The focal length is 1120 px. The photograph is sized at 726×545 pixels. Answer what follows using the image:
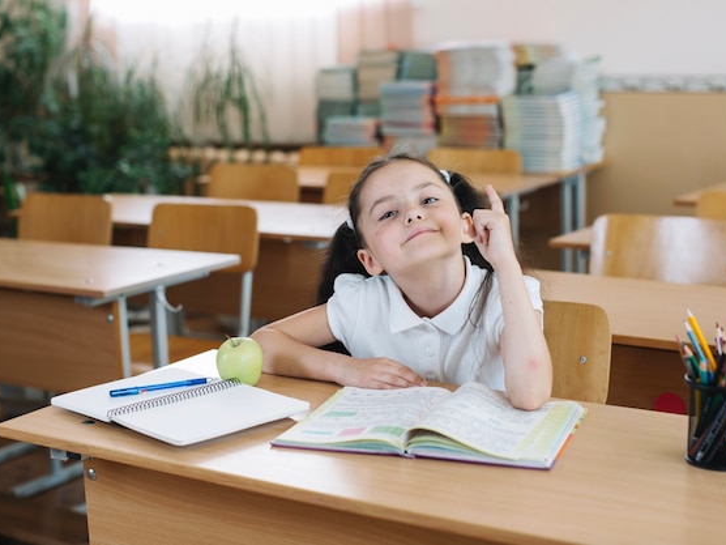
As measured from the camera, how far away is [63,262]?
3088 mm

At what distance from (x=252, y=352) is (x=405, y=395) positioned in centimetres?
26

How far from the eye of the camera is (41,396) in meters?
3.90

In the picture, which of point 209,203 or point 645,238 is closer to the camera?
point 645,238

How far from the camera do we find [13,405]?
360 cm

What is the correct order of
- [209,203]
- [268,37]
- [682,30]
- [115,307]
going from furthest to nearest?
[268,37] → [682,30] → [209,203] → [115,307]

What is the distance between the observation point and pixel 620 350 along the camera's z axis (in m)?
2.23

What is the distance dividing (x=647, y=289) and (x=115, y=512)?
142 cm

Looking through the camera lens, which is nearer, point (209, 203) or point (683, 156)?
point (209, 203)

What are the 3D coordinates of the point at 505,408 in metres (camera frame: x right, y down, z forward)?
(0.19, 0.18, 1.53)

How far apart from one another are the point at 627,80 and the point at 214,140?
2.30m

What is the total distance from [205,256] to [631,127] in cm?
257

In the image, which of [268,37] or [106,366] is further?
[268,37]

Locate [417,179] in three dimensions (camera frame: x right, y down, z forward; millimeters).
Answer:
(87, -150, 1812)

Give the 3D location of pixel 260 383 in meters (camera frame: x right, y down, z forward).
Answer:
(-0.16, 0.18, 1.79)

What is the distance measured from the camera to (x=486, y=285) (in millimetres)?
1862

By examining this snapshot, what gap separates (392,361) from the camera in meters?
1.75

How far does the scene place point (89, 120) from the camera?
5.51 meters

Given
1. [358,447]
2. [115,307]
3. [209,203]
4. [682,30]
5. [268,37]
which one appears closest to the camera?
[358,447]

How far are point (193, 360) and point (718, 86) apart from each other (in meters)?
3.43

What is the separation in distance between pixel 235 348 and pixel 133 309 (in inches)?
131

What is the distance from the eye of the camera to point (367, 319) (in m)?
1.91

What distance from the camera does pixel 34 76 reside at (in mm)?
6058
